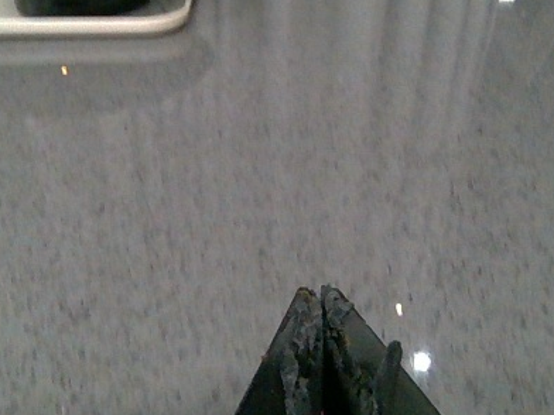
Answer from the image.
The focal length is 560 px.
Question: Which lies at the greater depth: point [403, 407] or point [532, 100]?
Answer: Point [532, 100]

Question: So is point [91, 119] further from the camera than 0.6 metres, would you say?
Answer: No

Question: If I'm looking through this camera, how far away is point [110, 280]?
Answer: 0.21 metres

Question: Camera-to-point [378, 122] range?
Answer: 0.32 metres

Question: Which is nearest the camera out of point [383, 263] and point [447, 188]?
Answer: Point [383, 263]

